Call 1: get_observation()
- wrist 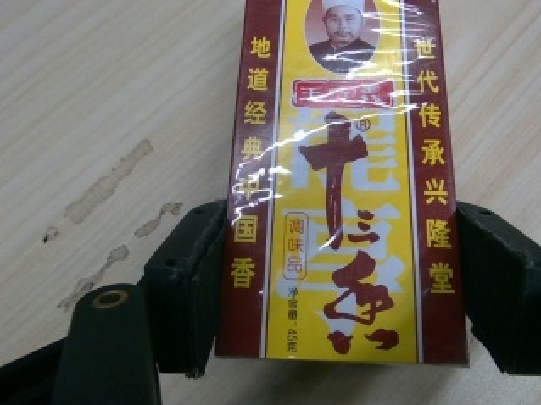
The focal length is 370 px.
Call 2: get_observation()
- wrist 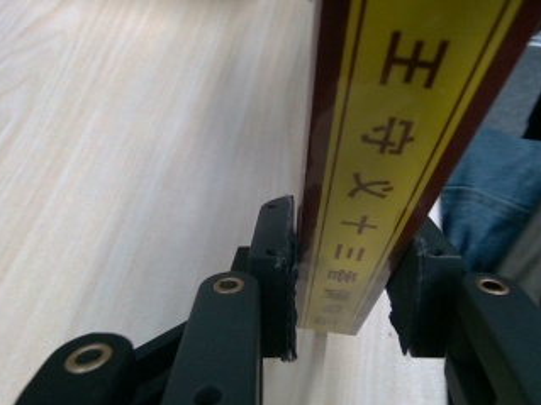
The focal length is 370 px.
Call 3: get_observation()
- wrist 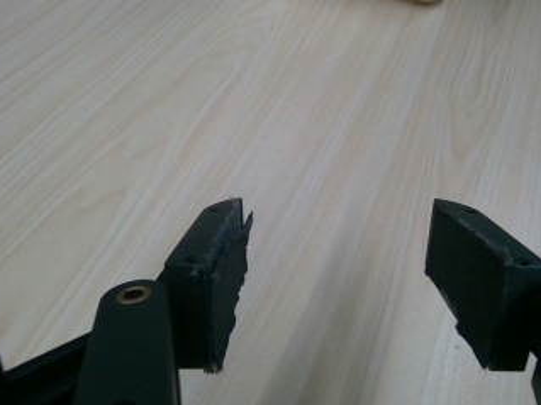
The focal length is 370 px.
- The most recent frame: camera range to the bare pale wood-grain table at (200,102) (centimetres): 25
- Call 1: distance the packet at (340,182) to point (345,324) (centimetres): 3
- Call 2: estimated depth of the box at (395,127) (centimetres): 5
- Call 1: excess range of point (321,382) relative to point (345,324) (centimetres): 3
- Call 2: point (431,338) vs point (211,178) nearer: point (431,338)
